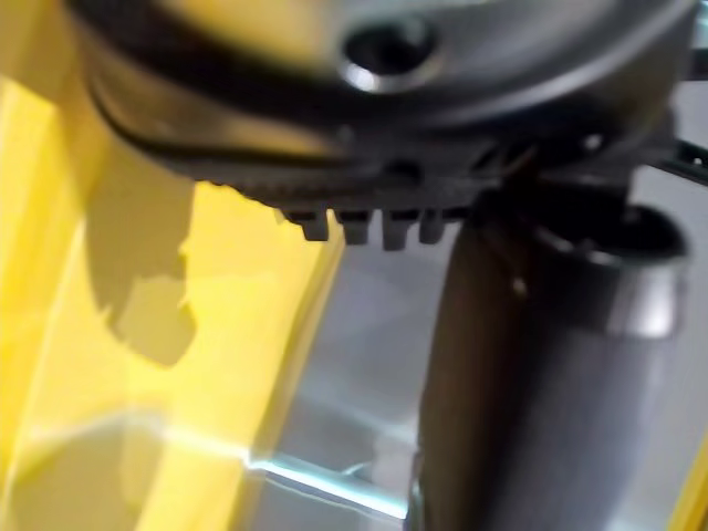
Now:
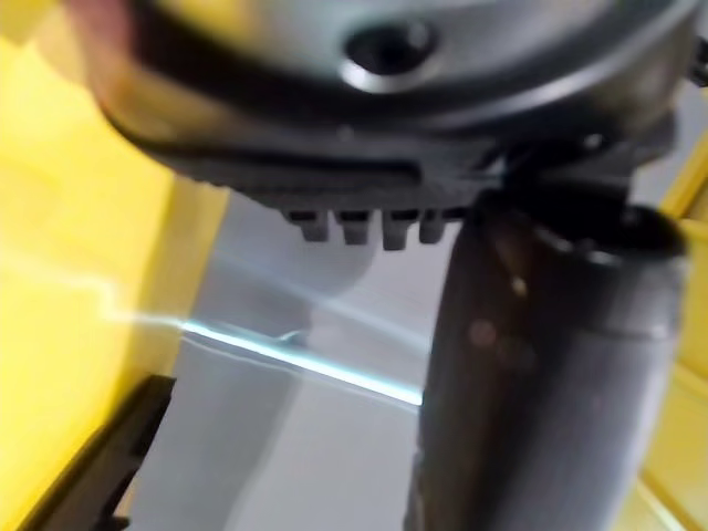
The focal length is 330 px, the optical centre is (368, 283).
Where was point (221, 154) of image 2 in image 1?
on the gripper
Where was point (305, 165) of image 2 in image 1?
on the gripper
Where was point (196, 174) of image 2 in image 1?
on the gripper
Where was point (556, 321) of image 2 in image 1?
on the gripper
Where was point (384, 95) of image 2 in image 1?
on the gripper
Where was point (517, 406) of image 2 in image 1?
on the gripper
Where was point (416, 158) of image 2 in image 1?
on the gripper
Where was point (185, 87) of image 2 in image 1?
on the gripper
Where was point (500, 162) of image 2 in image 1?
on the gripper
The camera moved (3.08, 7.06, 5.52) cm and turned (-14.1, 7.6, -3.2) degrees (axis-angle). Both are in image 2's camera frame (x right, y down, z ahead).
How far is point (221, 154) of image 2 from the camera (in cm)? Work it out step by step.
Match in image 1: it moves with the camera, so can't triangulate
Depth: about 5.8 cm
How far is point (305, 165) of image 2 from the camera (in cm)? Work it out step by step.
Match in image 1: it moves with the camera, so can't triangulate
Depth: about 6.0 cm
